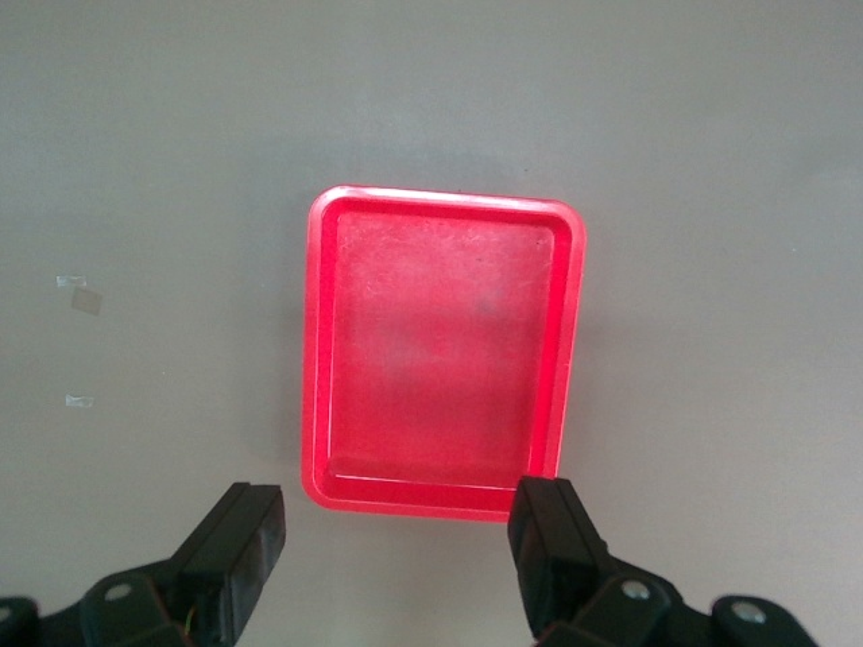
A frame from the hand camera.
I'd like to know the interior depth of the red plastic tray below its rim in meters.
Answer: 0.027
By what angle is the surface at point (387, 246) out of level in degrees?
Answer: 1
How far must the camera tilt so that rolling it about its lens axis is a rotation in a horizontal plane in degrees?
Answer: 10
